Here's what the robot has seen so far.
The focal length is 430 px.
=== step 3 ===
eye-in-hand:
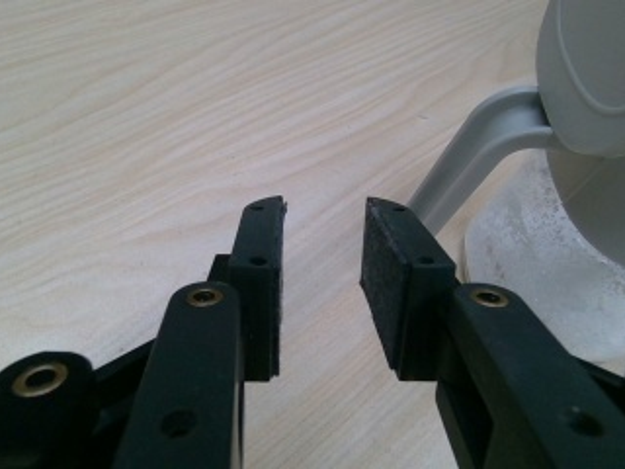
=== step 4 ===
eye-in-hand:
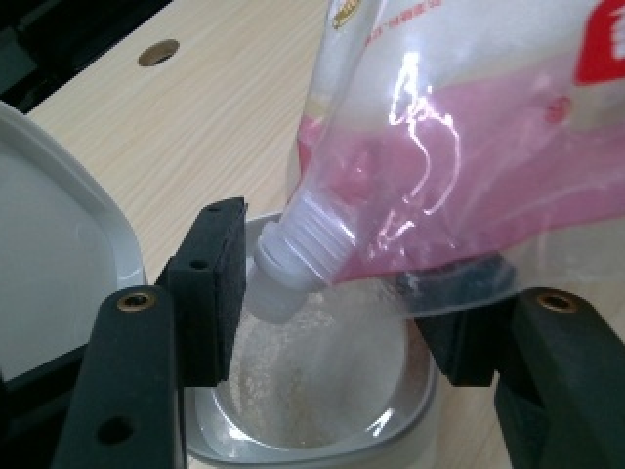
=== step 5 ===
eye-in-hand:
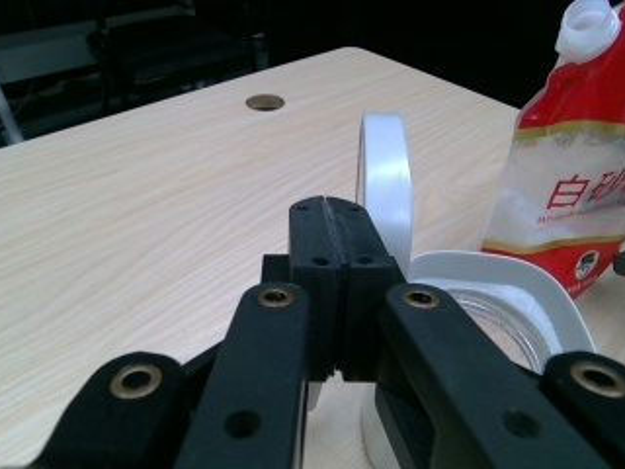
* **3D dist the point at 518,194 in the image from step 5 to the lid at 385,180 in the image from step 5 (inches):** 6.5
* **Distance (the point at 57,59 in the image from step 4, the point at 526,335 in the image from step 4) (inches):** 49.2
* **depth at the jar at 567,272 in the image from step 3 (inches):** 5.7
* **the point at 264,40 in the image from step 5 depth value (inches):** 57.7
